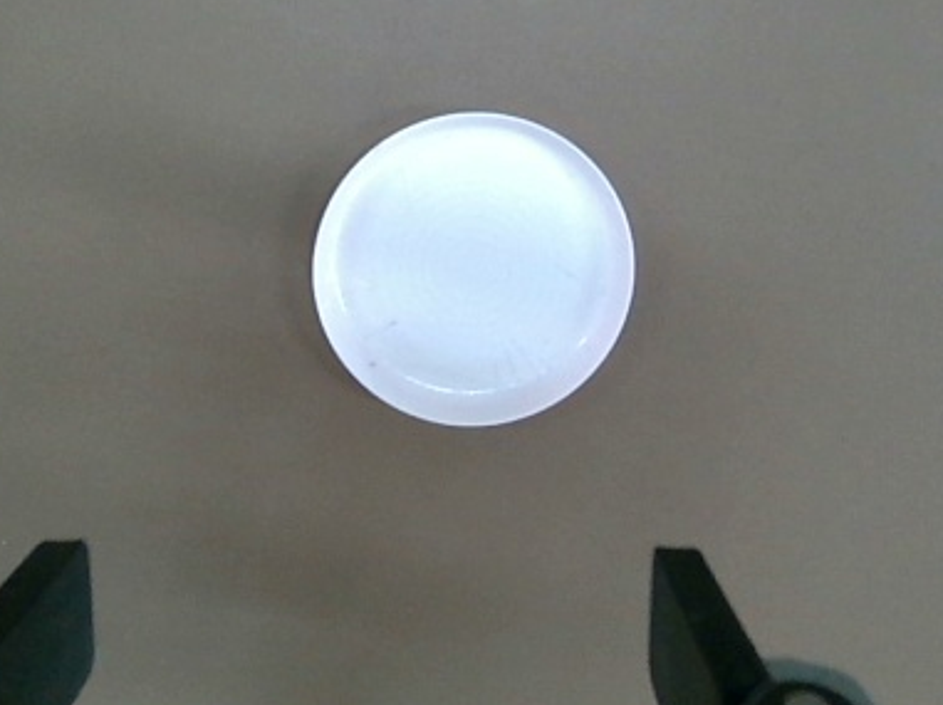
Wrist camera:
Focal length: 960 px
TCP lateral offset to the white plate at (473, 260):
Right by 0.032 m.
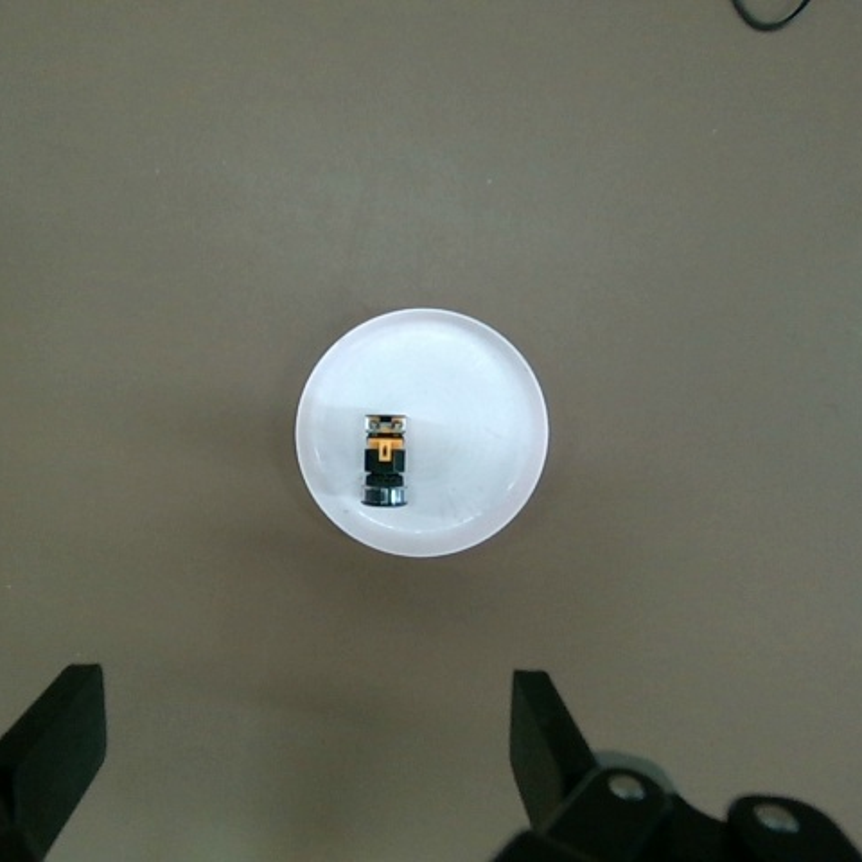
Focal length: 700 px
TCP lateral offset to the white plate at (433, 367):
Right by 0.069 m.
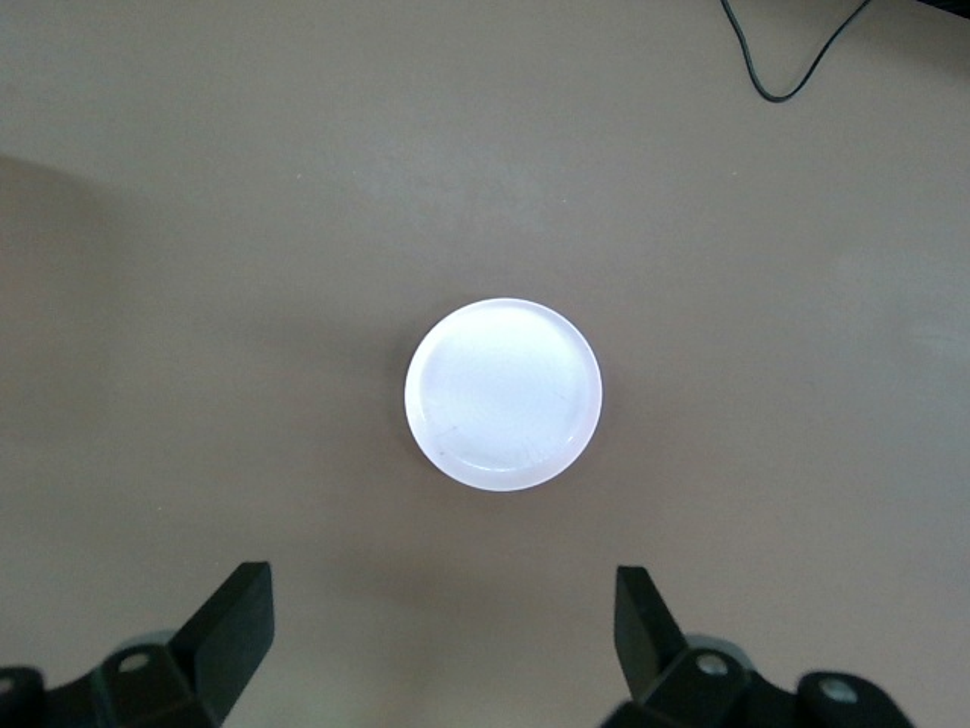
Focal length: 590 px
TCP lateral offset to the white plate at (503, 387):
Right by 0.029 m.
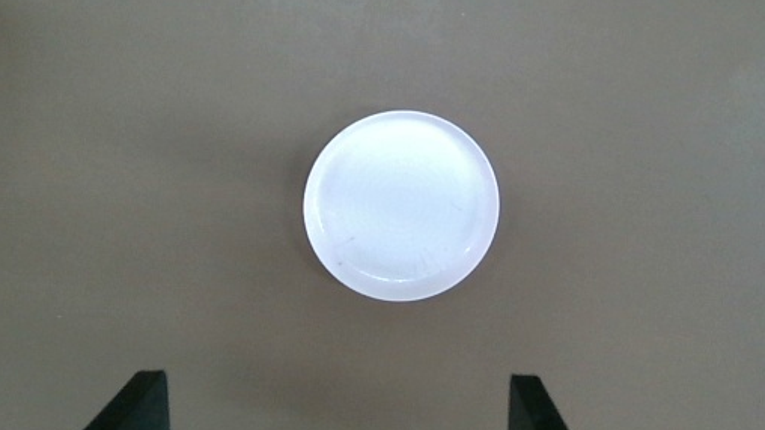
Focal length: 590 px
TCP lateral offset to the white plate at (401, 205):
Right by 0.032 m.
